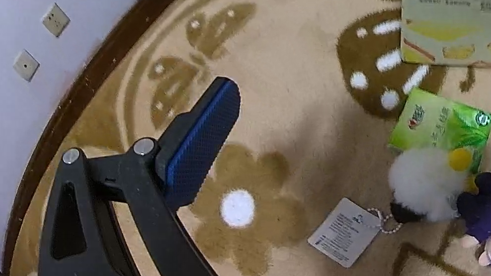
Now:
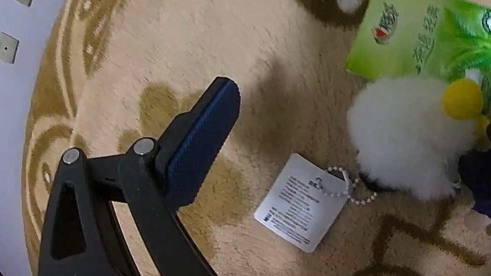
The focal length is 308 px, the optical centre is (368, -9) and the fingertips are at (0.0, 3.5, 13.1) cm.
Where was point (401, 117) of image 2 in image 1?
[422, 167]
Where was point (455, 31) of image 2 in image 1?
[459, 123]
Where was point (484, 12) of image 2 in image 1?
[477, 112]
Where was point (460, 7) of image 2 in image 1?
[462, 109]
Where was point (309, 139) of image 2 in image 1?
[355, 189]
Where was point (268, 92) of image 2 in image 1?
[330, 155]
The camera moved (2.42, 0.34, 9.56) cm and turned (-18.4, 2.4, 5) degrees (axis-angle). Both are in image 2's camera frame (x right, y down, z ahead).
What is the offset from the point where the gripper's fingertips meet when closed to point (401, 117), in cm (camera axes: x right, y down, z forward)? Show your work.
Same point in image 1: (422, 167)
Lens distortion: too large to triangulate
Estimated depth ≈ 10.9 cm
Right of the camera ≈ 1.3 cm
Down from the camera ≈ 4.8 cm
From the fingertips = (right, down, depth) − fingertips = (1.3, 4.8, 10.9) − (0.0, 3.5, 13.1) = (1.3, 1.3, -2.2) cm
Between the fingers? yes
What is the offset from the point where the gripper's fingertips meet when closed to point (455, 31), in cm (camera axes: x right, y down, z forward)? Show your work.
Same point in image 1: (459, 123)
Lens distortion: too large to triangulate
Estimated depth ≈ 14.2 cm
Right of the camera ≈ 4.2 cm
Down from the camera ≈ 1.9 cm
From the fingertips = (right, down, depth) − fingertips = (4.2, 1.9, 14.2) − (0.0, 3.5, 13.1) = (4.2, -1.6, 1.1) cm
Between the fingers? maybe
